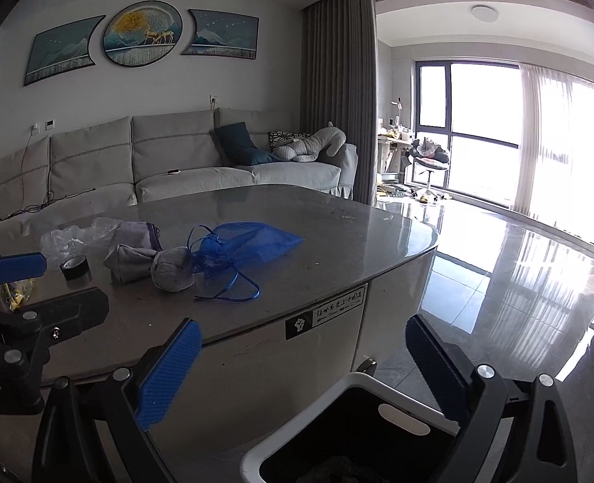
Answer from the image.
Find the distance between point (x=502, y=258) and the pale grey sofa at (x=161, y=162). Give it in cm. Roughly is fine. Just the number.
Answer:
265
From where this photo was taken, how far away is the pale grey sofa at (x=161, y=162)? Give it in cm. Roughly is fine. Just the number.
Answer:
170
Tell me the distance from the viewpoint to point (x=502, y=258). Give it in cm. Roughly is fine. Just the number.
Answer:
135
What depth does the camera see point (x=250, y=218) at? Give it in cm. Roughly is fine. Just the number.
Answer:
52
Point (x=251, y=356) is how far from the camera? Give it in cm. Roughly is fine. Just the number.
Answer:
24
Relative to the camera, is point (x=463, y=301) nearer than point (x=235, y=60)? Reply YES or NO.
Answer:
YES
